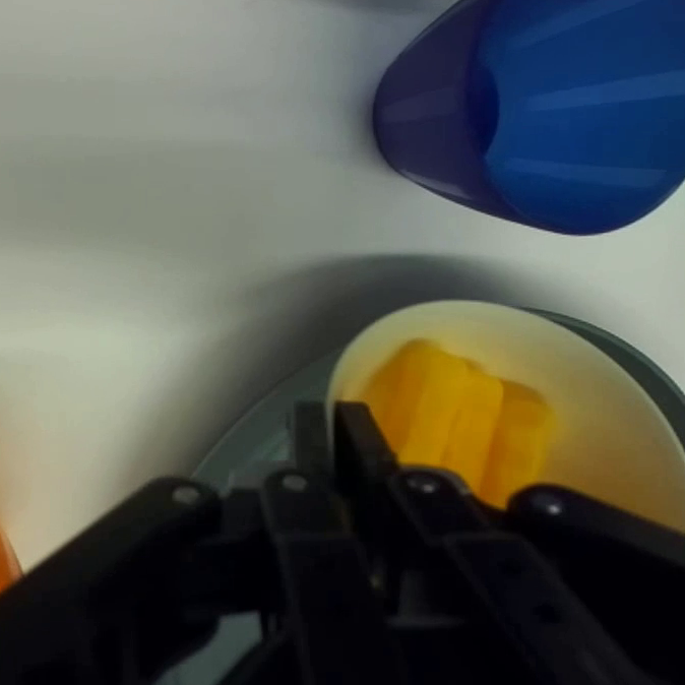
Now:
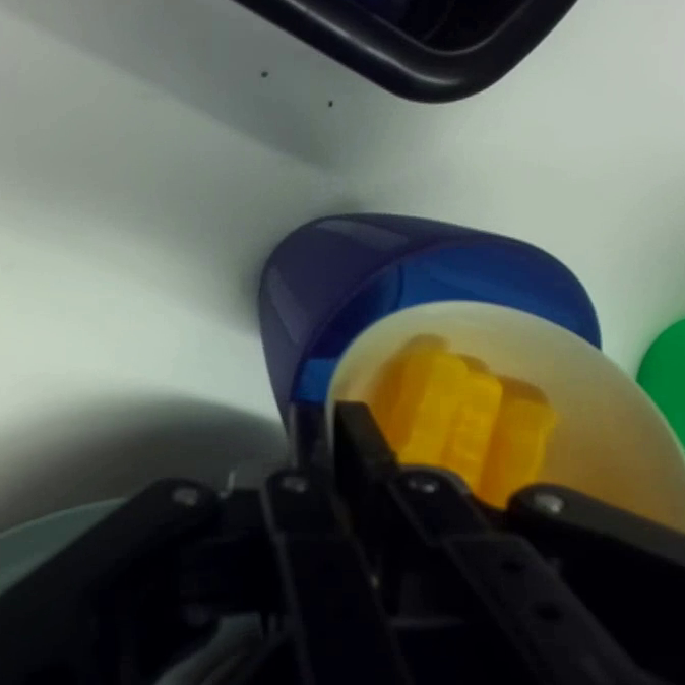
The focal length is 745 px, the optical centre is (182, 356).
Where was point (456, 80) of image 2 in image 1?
out of view
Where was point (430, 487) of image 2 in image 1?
on the gripper
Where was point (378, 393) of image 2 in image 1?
moved
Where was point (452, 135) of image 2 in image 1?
out of view
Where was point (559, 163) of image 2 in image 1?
out of view
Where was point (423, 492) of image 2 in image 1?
on the gripper
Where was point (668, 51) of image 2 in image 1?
out of view
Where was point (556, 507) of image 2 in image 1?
on the gripper
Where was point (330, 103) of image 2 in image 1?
out of view
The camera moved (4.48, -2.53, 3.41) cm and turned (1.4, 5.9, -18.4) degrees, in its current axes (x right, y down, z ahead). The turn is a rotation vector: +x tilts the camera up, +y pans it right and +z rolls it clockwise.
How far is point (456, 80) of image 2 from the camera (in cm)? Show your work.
Match in image 1: out of view, so can't triangulate
Depth ≈ 21.5 cm
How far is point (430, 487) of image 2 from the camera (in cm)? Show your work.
Match in image 1: it moves with the camera, so can't triangulate
Depth ≈ 12.6 cm
